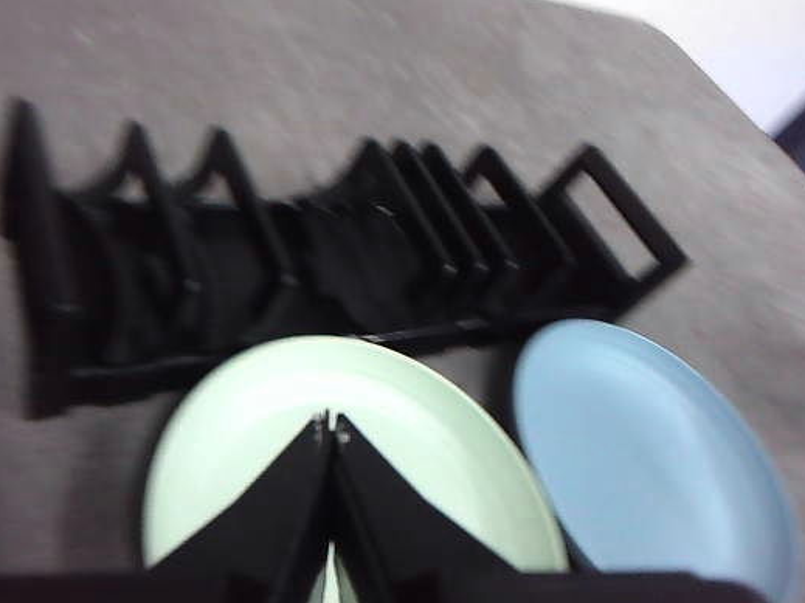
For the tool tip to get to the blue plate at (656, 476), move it 0.20 meters right, 0.19 meters down and 0.26 meters forward.
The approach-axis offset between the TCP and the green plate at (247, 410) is 0.19 meters.
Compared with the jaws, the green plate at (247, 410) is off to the left.
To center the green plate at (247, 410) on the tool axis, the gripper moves 0.04 meters left and 0.10 meters down.
